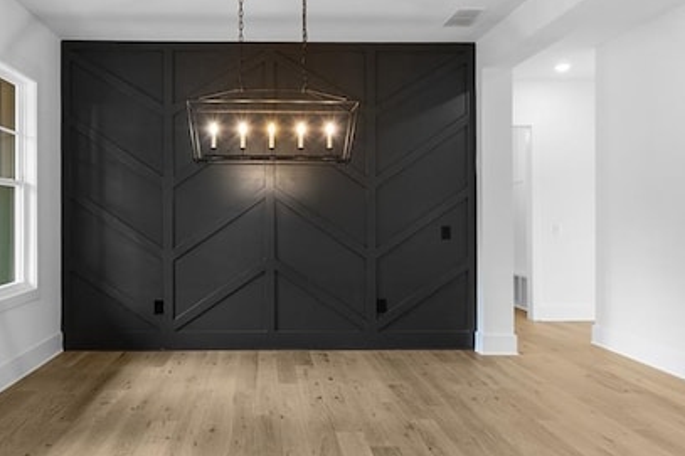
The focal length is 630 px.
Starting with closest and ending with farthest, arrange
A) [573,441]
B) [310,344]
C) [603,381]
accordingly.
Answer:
[573,441] → [603,381] → [310,344]

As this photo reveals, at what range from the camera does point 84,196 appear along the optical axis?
5.75 meters

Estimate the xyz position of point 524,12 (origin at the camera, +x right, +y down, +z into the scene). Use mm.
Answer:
(1387, -1671, 5036)

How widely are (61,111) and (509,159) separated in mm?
4236

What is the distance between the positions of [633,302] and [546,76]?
2963mm

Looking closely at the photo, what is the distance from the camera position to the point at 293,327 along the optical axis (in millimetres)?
6037

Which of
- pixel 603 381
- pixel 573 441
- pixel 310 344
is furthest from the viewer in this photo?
pixel 310 344

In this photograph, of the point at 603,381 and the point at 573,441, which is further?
the point at 603,381

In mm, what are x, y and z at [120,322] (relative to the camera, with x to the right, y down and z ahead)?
(-2095, 889, 5816)

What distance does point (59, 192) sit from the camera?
18.5 feet

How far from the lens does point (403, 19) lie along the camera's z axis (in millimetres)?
5315

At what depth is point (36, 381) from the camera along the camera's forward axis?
4.63 m

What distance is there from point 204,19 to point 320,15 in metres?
0.96

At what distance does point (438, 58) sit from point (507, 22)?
921 millimetres

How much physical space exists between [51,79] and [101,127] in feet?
2.02

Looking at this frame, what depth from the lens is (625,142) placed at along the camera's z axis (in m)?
6.02

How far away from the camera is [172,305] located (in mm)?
5859

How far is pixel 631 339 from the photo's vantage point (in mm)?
5935

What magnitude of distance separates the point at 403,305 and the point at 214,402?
2.43 m

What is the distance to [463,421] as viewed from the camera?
4.05 metres

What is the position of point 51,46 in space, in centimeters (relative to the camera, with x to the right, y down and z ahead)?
(-263, -164, 540)

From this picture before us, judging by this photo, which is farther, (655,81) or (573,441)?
(655,81)

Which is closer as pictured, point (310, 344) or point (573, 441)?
point (573, 441)
